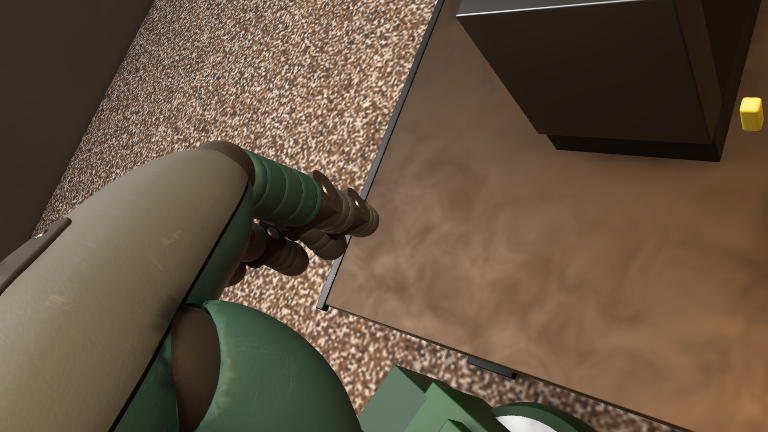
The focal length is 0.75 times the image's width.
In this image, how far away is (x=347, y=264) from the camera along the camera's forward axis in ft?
2.423

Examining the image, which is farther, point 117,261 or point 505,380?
point 505,380

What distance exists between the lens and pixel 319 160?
1497mm

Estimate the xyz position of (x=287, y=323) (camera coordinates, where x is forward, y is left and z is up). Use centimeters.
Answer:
(133.6, 22.3, -24.9)

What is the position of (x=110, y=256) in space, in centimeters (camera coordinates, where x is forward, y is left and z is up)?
(9.2, 4.4, -0.6)

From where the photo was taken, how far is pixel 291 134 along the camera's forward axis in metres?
1.605

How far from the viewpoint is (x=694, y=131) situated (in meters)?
0.484

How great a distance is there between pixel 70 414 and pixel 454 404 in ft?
2.548

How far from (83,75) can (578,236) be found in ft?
7.647

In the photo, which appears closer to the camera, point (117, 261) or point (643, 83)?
point (117, 261)

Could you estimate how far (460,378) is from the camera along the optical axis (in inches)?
41.21

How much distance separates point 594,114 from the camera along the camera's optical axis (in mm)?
517

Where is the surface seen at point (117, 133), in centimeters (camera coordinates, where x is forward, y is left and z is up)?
(221.0, 102.0, 31.6)

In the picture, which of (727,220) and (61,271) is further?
(727,220)

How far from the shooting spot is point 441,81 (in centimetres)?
77.2

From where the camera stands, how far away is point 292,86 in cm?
169.2

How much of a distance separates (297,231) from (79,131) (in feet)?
8.257

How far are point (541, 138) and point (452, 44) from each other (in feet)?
0.714

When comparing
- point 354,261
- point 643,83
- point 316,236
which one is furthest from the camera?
point 354,261

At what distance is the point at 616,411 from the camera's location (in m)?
0.885

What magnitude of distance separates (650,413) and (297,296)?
38.00 inches

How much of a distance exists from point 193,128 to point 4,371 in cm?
195.4

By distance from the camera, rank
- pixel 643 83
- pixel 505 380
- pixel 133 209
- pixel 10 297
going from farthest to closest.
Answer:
1. pixel 505 380
2. pixel 643 83
3. pixel 133 209
4. pixel 10 297
